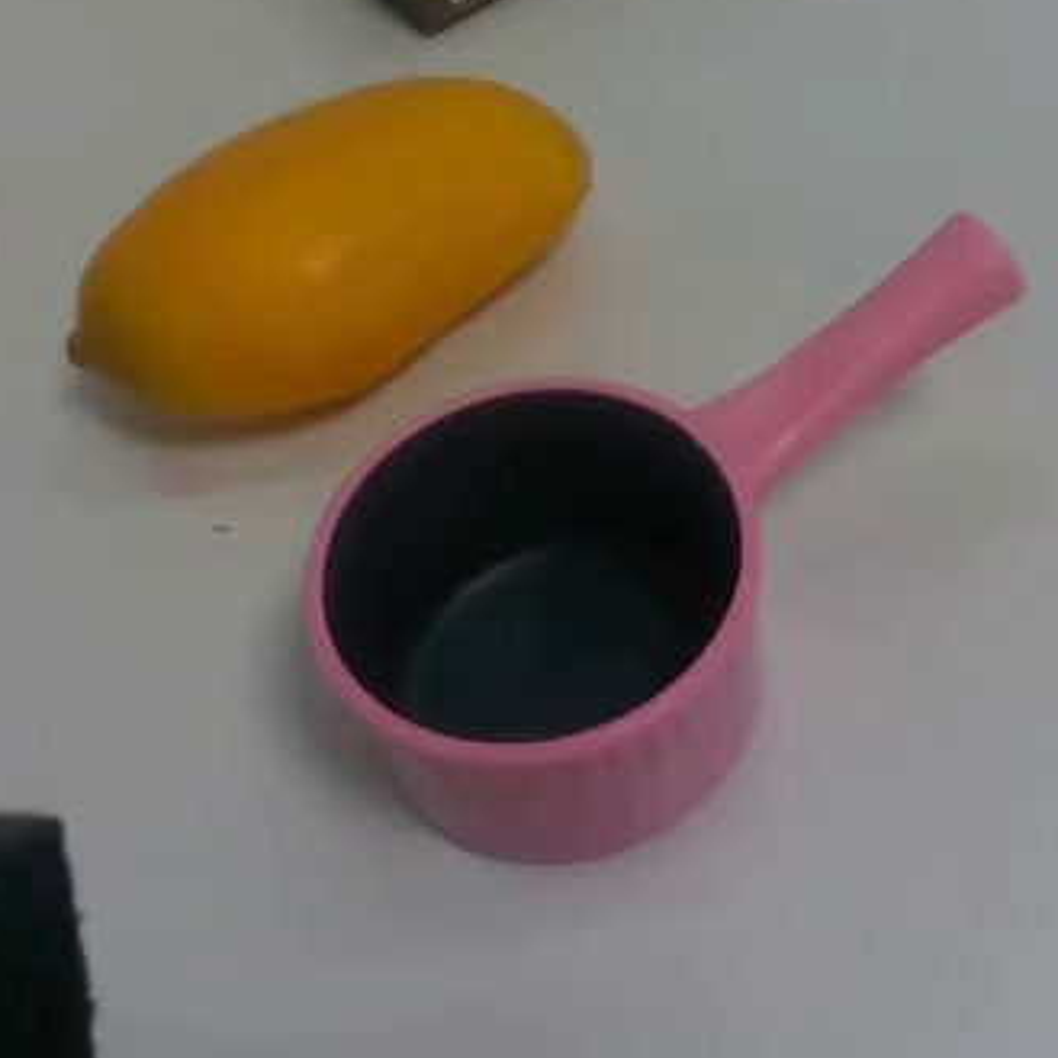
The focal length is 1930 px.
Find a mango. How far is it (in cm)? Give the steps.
Position in the image: (313, 249)
Edges: (132, 393), (517, 92)
Apparent span = √((517 - 132)² + (393 - 92)²) = 489 px
True span ≈ 11.1 cm
Depth = focal length × true span / apparent span = 1930 × 11.1 / 489 = 43.8 cm
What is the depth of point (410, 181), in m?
0.433
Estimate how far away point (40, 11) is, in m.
0.543
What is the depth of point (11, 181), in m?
0.505
